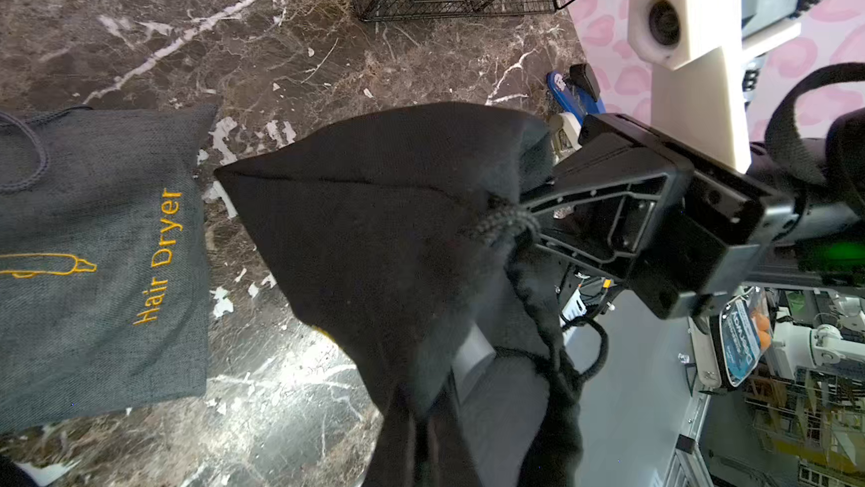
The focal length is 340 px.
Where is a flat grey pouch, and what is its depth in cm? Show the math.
Position in the image: (82, 259)
Endpoints: (84, 106), (84, 415)
Size in pixels = 415 - 106 = 309 px
Physical size ≈ 18.1 cm
Distance from the camera = focal length · physical size / size in pixels = 340 · 18.1 / 309 = 19.9 cm
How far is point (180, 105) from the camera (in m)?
0.271
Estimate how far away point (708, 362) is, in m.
0.724
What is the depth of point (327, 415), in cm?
30.9
